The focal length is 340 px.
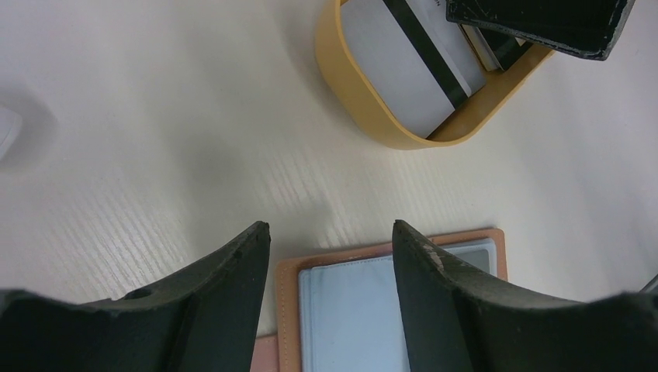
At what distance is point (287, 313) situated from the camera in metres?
0.176

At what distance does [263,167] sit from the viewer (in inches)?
6.99

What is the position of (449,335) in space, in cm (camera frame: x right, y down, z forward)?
(2.6, 3.3, 7.4)

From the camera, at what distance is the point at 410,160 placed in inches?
8.22

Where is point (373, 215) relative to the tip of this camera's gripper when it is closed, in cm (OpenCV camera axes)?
(2.5, -0.2, 5.1)

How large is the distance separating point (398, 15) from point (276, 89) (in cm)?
8.0

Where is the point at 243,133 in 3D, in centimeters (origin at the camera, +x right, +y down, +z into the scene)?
(-4.7, -2.8, 17.4)

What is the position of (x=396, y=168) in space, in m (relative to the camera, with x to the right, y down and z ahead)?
(0.038, -0.011, 0.205)

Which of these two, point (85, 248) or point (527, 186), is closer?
point (85, 248)

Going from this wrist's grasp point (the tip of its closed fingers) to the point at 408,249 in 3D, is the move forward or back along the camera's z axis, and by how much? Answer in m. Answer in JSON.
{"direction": "back", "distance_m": 0.037}

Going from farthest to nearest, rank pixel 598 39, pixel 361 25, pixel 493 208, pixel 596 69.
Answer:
pixel 596 69, pixel 493 208, pixel 361 25, pixel 598 39

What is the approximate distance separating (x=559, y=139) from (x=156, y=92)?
276 millimetres

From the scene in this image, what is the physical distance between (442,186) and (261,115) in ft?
0.399

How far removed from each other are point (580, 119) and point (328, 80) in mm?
216

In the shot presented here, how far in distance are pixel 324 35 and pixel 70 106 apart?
120 mm

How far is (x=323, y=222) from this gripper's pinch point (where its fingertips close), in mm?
40

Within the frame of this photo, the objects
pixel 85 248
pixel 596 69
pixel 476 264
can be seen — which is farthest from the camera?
pixel 596 69

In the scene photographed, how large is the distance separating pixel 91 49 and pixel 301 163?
0.362 feet

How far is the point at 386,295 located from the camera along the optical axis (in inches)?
7.57

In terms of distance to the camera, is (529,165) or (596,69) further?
(596,69)

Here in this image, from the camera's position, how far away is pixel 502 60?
0.691 ft

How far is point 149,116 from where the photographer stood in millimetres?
159

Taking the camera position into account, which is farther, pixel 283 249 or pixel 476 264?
pixel 476 264

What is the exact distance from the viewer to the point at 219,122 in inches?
6.67

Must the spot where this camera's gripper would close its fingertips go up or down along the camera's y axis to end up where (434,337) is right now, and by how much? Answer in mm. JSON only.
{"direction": "down", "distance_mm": 20}

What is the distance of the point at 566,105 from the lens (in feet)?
0.844

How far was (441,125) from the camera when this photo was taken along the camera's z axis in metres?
0.200
